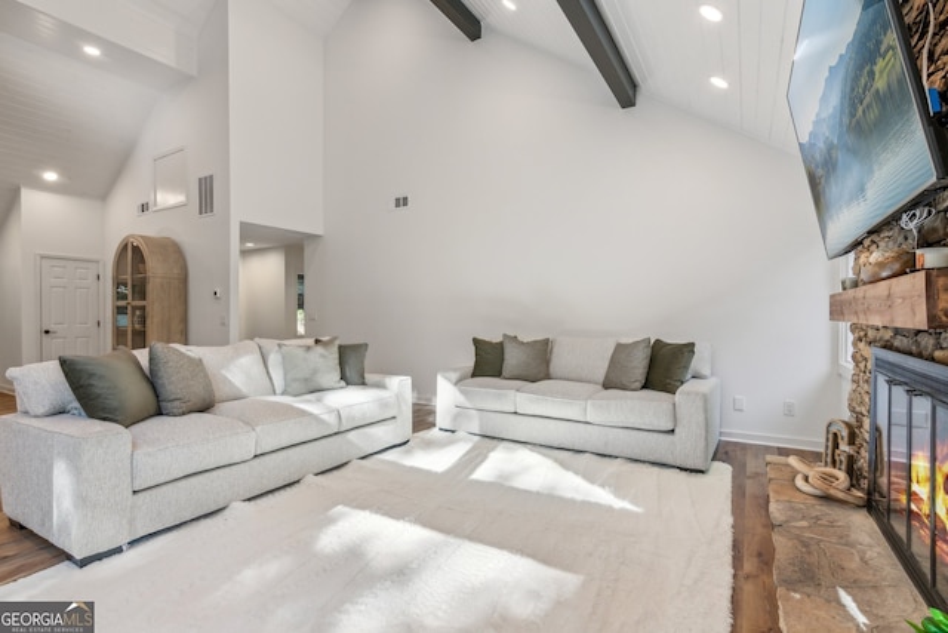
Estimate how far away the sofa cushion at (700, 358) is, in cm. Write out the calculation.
Endpoints: (701, 341), (700, 379)
True size ≈ 29.9 cm
Apparent size = sqrt((701 - 700)^2 + (379 - 341)^2) = 38 px
Focal length ≈ 490 px
Depth = focal length * true size / apparent size = 490 * 29.9 / 38 = 385.6 cm
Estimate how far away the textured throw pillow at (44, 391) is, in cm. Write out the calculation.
Endpoints: (6, 371), (84, 414)
True size ≈ 44.3 cm
Apparent size = sqrt((84 - 6)^2 + (414 - 371)^2) = 89 px
Depth = focal length * true size / apparent size = 490 * 44.3 / 89 = 243.9 cm
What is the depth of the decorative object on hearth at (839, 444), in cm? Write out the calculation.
Endpoints: (842, 419), (839, 470)
True size ≈ 25.6 cm
Apparent size = sqrt((842 - 839)^2 + (470 - 419)^2) = 51 px
Depth = focal length * true size / apparent size = 490 * 25.6 / 51 = 246.0 cm
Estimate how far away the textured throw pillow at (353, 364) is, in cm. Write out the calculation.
Endpoints: (353, 343), (353, 385)
True size ≈ 34.1 cm
Apparent size = 385 - 343 = 42 px
Depth = focal length * true size / apparent size = 490 * 34.1 / 42 = 397.8 cm
